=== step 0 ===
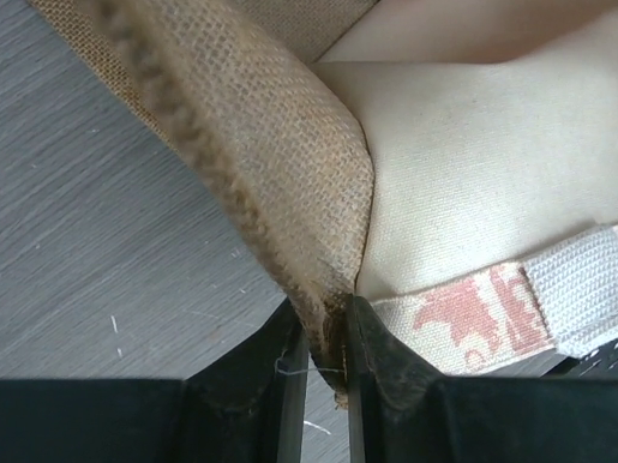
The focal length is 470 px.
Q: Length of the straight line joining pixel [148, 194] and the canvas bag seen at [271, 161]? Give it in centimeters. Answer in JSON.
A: {"value_cm": 15}
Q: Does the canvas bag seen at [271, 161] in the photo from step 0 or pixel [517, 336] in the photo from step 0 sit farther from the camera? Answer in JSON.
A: {"value": "pixel [517, 336] in the photo from step 0"}
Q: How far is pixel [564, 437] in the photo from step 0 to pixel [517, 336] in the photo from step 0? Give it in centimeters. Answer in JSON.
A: {"value_cm": 20}
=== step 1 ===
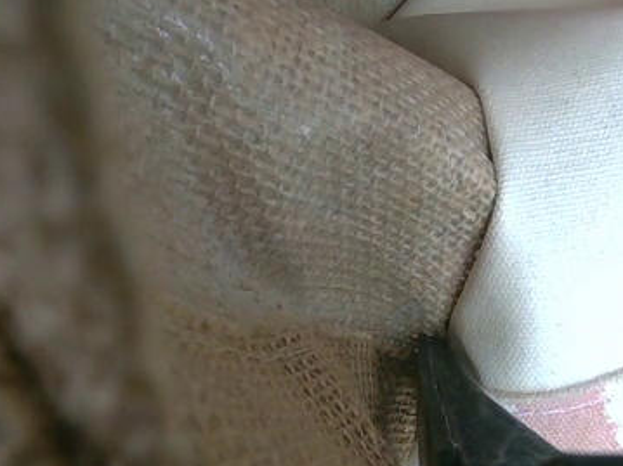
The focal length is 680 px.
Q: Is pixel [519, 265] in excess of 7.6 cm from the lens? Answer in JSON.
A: {"value": true}
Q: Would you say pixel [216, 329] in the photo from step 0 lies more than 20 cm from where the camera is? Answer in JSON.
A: {"value": true}
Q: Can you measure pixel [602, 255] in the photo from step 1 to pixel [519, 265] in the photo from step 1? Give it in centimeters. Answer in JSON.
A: {"value_cm": 2}
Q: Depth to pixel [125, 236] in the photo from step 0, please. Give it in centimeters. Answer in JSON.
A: {"value_cm": 26}
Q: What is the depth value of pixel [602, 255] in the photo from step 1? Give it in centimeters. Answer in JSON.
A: {"value_cm": 15}
